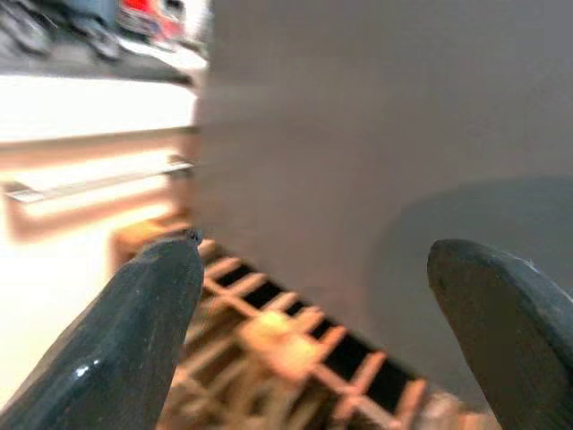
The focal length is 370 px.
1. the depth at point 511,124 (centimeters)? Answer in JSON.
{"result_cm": 25.2}
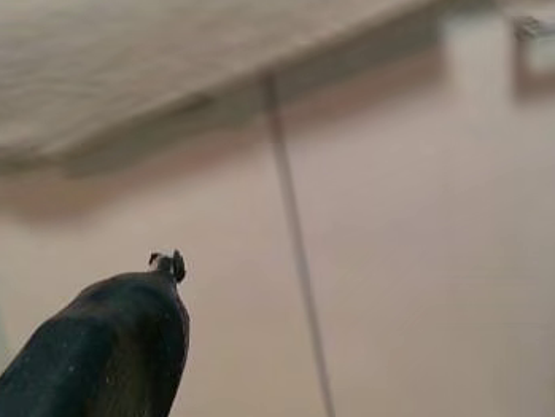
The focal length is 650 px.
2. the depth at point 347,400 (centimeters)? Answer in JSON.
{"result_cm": 66.0}
